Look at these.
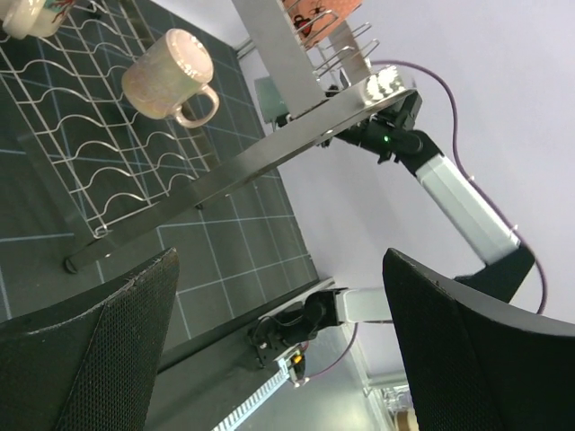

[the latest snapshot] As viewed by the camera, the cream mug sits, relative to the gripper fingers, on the left.
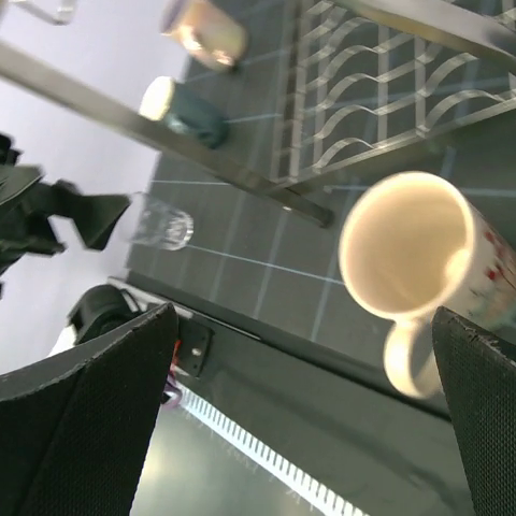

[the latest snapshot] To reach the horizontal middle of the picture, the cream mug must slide left.
